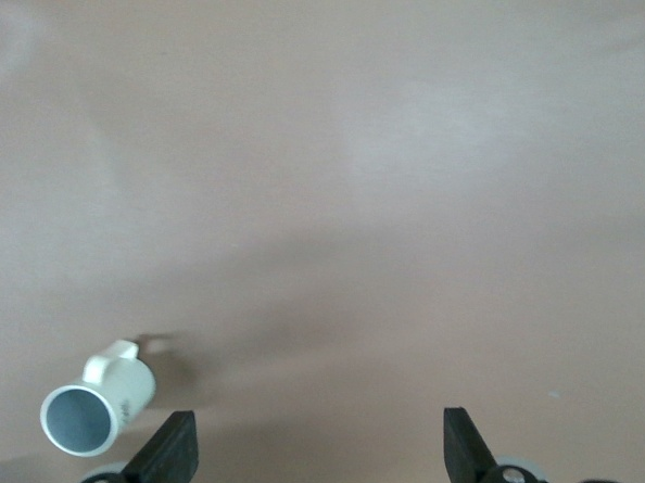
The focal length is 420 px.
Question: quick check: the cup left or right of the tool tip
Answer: Left

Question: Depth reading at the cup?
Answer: About 47.4 centimeters

